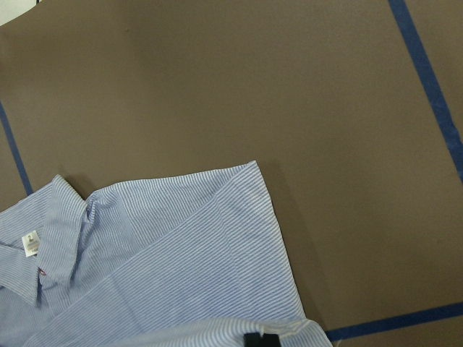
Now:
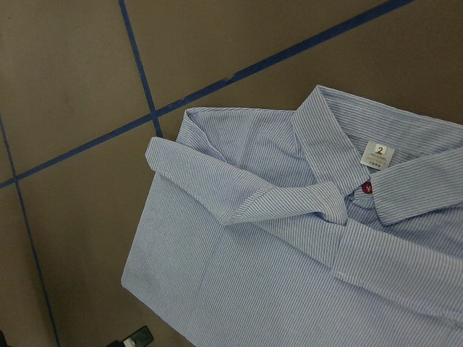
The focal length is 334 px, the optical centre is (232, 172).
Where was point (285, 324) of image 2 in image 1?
out of view
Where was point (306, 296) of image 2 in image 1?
out of view
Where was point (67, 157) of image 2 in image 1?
out of view
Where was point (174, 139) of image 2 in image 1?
out of view
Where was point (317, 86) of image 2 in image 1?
out of view
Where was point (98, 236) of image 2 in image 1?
out of view
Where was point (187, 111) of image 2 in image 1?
out of view
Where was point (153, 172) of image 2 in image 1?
out of view
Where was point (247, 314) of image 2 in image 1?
out of view
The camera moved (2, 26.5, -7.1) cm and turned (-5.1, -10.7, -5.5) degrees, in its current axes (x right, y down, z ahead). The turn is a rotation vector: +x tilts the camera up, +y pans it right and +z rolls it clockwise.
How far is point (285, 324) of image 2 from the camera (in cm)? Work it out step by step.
In image 1: out of view, so can't triangulate
Depth by eye ≈ 39.5 cm
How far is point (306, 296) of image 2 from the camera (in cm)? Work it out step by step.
In image 1: out of view, so can't triangulate
Depth by eye ≈ 38.1 cm
